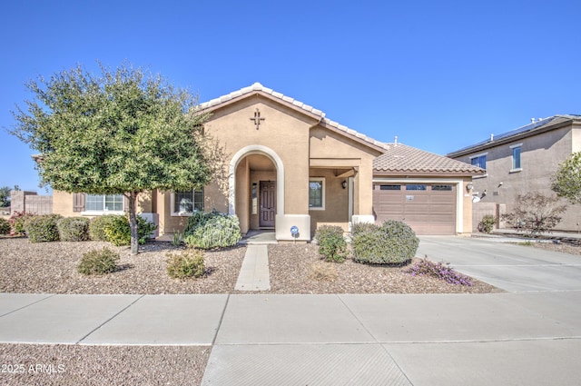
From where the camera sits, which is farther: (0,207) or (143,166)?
(0,207)

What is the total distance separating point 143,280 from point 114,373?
352 centimetres

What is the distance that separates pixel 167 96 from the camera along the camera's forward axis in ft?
26.6

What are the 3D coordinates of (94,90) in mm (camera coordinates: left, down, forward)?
(4853, -2545, 7371)

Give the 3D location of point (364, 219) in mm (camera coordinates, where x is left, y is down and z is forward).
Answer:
(-2930, 1042, 11766)

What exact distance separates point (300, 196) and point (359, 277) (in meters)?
4.75

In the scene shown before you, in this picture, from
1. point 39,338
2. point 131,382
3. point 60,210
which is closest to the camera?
point 131,382

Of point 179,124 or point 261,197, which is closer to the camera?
point 179,124

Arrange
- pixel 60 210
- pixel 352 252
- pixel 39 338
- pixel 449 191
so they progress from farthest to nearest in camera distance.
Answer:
pixel 449 191
pixel 60 210
pixel 352 252
pixel 39 338

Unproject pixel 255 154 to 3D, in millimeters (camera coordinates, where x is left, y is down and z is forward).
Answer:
(1386, -1512, 11781)

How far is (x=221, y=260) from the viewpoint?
818cm

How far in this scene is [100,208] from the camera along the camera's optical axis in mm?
12922

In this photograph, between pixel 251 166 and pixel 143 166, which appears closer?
pixel 143 166

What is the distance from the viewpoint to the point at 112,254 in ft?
22.6

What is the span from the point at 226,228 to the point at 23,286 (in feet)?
15.9

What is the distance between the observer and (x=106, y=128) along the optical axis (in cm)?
711

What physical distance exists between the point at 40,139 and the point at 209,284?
225 inches

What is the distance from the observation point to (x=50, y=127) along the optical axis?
7.11 metres

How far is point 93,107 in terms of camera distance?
7.22 meters

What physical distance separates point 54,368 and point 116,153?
4.97m

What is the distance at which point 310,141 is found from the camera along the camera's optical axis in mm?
11828

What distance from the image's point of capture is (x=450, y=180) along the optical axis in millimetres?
15164

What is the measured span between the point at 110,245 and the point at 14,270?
293 centimetres
